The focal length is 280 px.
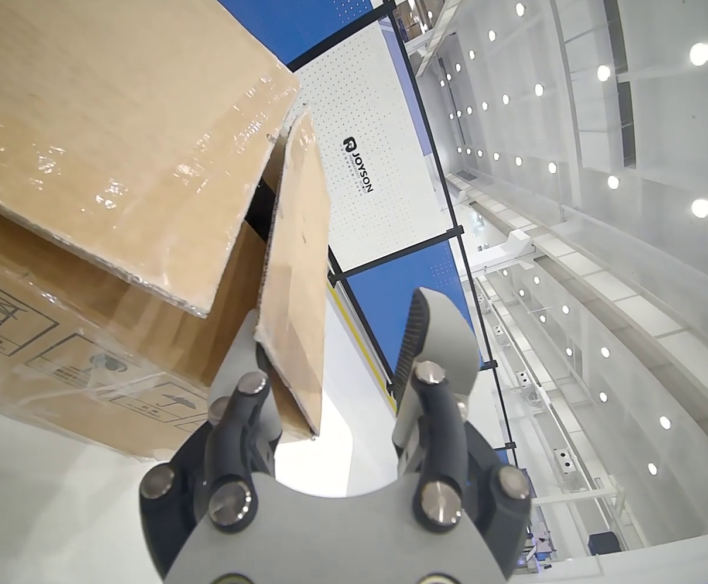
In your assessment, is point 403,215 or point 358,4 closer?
point 358,4

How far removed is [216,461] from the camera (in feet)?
0.205

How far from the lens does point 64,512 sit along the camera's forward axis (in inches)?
6.59

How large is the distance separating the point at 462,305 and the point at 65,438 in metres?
2.833

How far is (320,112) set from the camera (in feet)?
6.615

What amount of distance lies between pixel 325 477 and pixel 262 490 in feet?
1.564

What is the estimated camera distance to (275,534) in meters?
0.052

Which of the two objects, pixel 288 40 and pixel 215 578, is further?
pixel 288 40

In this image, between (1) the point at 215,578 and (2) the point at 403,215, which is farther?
(2) the point at 403,215

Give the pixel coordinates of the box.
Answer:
(101, 123)

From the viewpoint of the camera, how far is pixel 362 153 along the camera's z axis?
84.42 inches

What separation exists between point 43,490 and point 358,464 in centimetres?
211.3

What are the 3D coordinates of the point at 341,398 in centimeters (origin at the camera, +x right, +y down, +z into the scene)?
(-11.3, 79.7, 201.0)

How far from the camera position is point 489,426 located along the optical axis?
3.344m

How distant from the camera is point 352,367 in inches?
92.76

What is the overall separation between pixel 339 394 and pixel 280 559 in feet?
6.807

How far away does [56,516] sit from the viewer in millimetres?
163

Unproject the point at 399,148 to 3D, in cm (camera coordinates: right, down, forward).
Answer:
(32.0, -102.7, 211.3)
